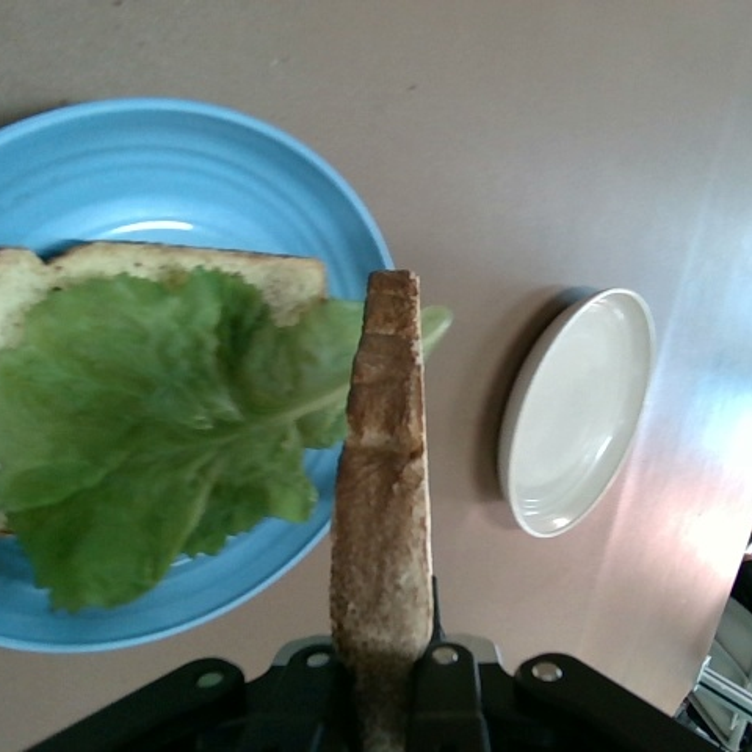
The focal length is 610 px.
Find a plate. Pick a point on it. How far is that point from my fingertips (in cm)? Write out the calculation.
Where the fingertips would meet: at (397, 612), depth ~ 16.4 cm
Plate: at (575, 403), depth ~ 48.4 cm
Forward = object depth - fingertip depth = 48.4 - 16.4 = 32.0 cm
Right of the fingertips ~ 12.2 cm
Down from the fingertips ~ -4.6 cm
Distance = sqrt(forward**2 + right**2 + down**2) = sqrt(32.0**2 + 12.2**2 + (-4.6)**2) = 34.6 cm
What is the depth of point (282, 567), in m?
0.272
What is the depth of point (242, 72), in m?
0.222
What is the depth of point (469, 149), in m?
0.320
